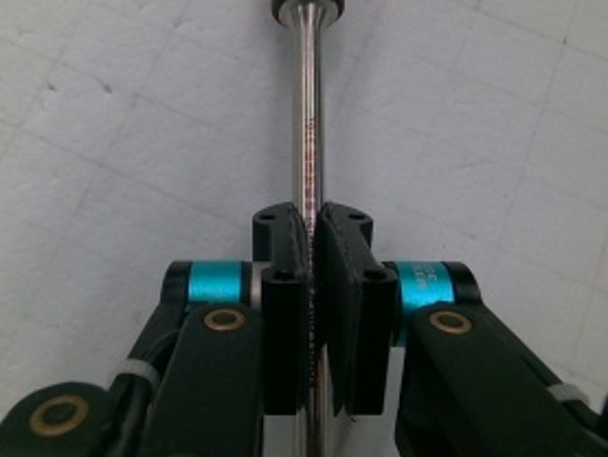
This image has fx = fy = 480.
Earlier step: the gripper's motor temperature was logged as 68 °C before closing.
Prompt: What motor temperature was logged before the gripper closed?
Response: The logged motor temperature was 68 °C.

Prompt: Compare the depth of point column 466, row 179 and the spot at column 308, row 124. Which is farther?
Response: Ranking point column 466, row 179 and the spot at column 308, row 124 by depth, the farther comes out as point column 466, row 179.

Prompt: Are the camera and point column 244, row 143 less than 15 cm apart? Reply YES or NO.
Response: YES.

Prompt: Could you check which is nearer to the camera, point column 299, row 282 or point column 44, row 244?
Response: Comparing how far point column 299, row 282 and point column 44, row 244 are from the camera, the nearer is point column 299, row 282.

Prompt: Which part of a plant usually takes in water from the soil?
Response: The roots

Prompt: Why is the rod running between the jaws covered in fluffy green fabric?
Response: The rod isn't covered in green fabric; it is bare, shiny and silvery.

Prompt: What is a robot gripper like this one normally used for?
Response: It is used for grasping and holding objects.

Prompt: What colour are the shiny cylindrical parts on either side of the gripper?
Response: Turquoise blue

